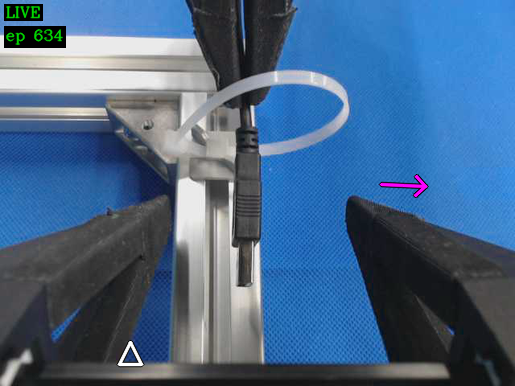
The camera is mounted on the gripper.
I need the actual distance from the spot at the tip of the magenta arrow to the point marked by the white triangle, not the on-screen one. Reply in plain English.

Straight-line distance, the spot at the tip of the magenta arrow to the point marked by the white triangle: 141mm.

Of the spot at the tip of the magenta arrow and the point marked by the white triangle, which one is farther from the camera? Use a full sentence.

In terms of distance to the camera, between the point marked by the white triangle and the spot at the tip of the magenta arrow the larger belongs to the spot at the tip of the magenta arrow.

